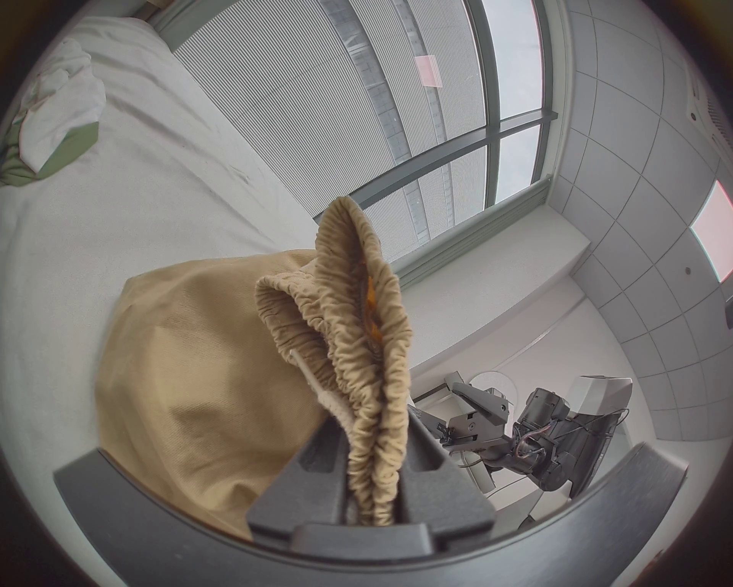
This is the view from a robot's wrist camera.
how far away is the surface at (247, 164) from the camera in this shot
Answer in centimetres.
Roughly 55.0 cm

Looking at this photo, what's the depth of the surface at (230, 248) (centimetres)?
Roughly 30.0 cm

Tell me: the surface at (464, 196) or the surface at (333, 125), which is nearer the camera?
The surface at (333, 125)

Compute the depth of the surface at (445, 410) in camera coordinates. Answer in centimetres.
Roughly 203.4 cm

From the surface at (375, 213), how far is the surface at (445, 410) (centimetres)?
Roughly 224.8 cm

